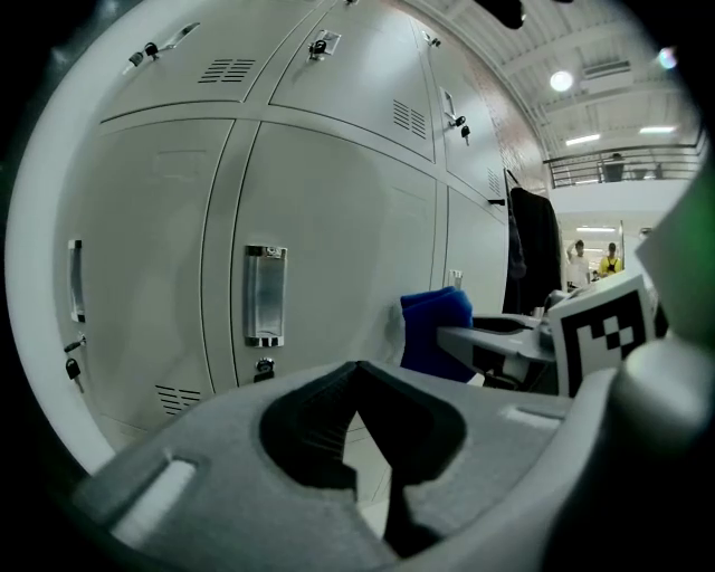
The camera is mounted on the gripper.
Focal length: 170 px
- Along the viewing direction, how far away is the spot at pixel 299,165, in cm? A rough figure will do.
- 16 cm.
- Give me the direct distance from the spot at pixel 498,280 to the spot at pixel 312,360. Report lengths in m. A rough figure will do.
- 0.45 m.
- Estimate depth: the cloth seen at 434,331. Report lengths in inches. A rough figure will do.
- 7 in.
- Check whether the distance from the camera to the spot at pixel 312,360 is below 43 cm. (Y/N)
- Y.
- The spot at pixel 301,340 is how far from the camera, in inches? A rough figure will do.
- 7 in.
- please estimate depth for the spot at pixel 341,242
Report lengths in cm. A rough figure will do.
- 19 cm.
